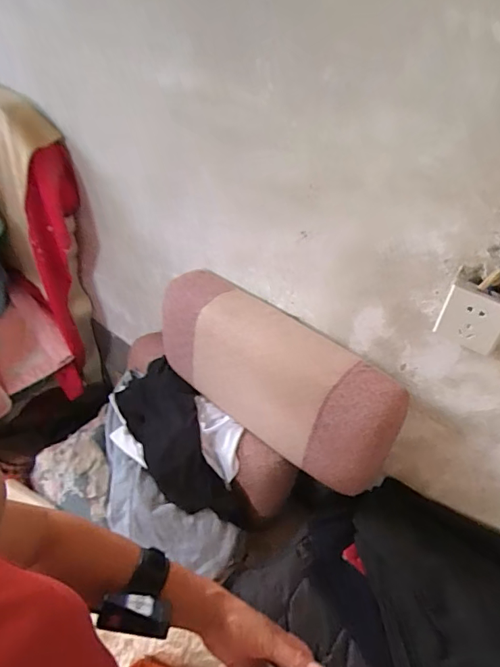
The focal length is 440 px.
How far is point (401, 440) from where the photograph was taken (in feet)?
2.87

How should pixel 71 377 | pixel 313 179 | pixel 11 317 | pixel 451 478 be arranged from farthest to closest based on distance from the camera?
pixel 71 377, pixel 11 317, pixel 451 478, pixel 313 179

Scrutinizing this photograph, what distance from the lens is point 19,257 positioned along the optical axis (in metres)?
1.33

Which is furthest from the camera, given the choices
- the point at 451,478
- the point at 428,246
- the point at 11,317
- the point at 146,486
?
the point at 11,317

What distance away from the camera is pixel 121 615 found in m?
0.43

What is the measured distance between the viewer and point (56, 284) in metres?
1.37

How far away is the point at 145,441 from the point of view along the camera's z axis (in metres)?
1.02

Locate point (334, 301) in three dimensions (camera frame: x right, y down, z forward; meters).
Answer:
(0.158, -0.060, 0.824)

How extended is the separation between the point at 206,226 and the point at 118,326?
1.928 feet

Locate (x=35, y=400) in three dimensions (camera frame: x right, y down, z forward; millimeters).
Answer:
(-821, 256, 1689)

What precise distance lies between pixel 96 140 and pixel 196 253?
17.26 inches

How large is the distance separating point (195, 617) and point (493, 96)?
2.292ft

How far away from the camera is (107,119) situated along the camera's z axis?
1.12 meters

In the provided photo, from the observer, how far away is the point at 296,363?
0.78 metres

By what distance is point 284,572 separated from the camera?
883mm

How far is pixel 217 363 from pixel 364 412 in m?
0.33

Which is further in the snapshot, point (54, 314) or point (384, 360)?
point (54, 314)

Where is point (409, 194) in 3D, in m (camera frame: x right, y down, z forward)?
(0.239, -0.207, 0.660)

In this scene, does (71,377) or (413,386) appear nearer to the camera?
(413,386)

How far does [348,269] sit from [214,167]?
1.292 feet

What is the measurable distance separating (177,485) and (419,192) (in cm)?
72.7

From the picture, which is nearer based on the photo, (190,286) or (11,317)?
(190,286)

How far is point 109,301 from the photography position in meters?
1.41
